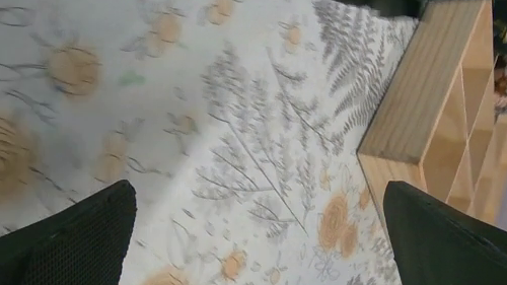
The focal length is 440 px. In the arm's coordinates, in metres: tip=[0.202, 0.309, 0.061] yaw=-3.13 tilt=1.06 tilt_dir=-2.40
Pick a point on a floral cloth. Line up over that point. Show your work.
Floral cloth: pixel (69, 54)
Spot straight below the gripper: (148, 161)
Offset right in the picture ≈ -0.030 m
Offset up in the picture ≈ 0.046 m
Picture right, in the arm's axes = (cos(yaw), sin(yaw)) = (cos(-3.13), sin(-3.13)) = (-1.000, -0.012)
Picture up, in the arm's axes = (-sin(yaw), cos(yaw)) = (0.012, -1.000)
Move = offset right · picture right + offset up · picture up = -0.030 · (-1.000, -0.012) + 0.046 · (0.012, -1.000) = (0.031, -0.046) m
New position = tip + move = (0.202, 0.309) + (0.031, -0.046) = (0.233, 0.263) m
Length of the move = √(0.031² + (-0.046)²) = 0.055 m
Lined up before the move (within 0.02 m)? 0.055 ≥ 0.02, so no
